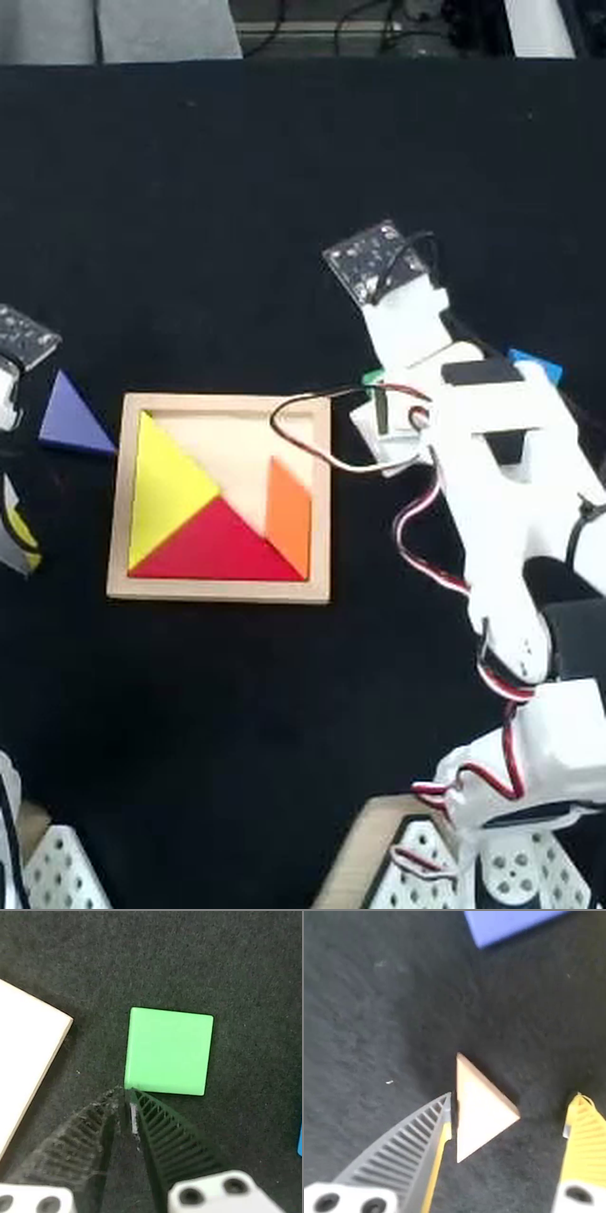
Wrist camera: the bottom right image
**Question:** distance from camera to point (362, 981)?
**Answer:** ~4.0 in

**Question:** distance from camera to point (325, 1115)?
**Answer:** ~5.0 in

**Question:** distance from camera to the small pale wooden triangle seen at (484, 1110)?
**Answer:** ~4.4 in

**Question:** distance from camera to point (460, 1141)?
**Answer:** ~4.8 in

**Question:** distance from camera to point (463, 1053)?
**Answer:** ~4.3 in

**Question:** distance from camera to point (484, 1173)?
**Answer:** ~5.3 in

